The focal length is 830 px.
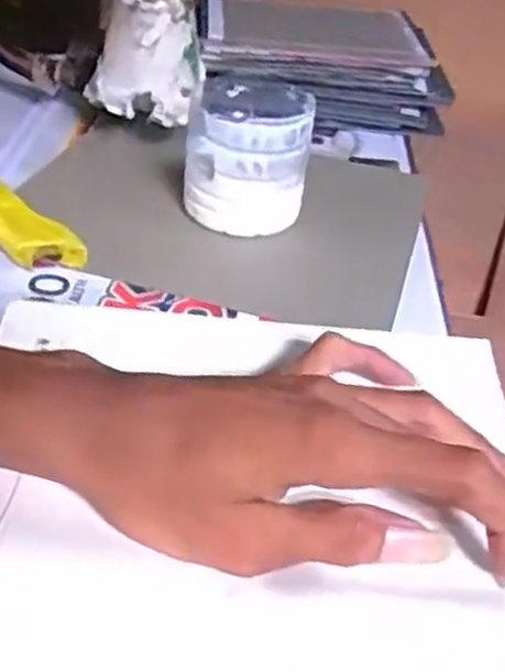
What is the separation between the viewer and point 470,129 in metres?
1.492

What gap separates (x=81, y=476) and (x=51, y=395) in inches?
1.29

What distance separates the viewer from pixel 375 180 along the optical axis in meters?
0.682

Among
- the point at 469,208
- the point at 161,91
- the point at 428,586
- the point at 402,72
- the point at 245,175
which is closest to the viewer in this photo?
the point at 428,586

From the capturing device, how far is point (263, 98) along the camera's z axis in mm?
595

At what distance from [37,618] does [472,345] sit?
0.711 ft

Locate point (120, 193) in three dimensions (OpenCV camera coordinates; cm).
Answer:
(-10.3, -11.2, 64.7)

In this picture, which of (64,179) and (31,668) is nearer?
(31,668)

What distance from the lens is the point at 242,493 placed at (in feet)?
0.852

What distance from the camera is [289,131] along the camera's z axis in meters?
0.540

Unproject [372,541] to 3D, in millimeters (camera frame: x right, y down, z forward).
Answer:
(39, 68, 275)

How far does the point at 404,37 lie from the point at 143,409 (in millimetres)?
627

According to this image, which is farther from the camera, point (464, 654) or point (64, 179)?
point (64, 179)

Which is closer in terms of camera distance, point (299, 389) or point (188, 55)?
point (299, 389)

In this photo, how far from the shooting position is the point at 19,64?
69.8 centimetres

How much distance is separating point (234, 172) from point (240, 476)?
332 millimetres

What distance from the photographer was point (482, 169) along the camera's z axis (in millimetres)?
1520

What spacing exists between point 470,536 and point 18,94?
607 mm

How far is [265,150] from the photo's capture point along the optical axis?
21.11 inches

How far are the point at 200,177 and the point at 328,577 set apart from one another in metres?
0.360

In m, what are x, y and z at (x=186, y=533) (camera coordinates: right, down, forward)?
(-0.021, 0.063, 0.266)

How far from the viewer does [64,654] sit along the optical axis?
28.3 cm

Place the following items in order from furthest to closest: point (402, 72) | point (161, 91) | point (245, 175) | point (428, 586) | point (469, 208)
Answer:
1. point (469, 208)
2. point (402, 72)
3. point (161, 91)
4. point (245, 175)
5. point (428, 586)
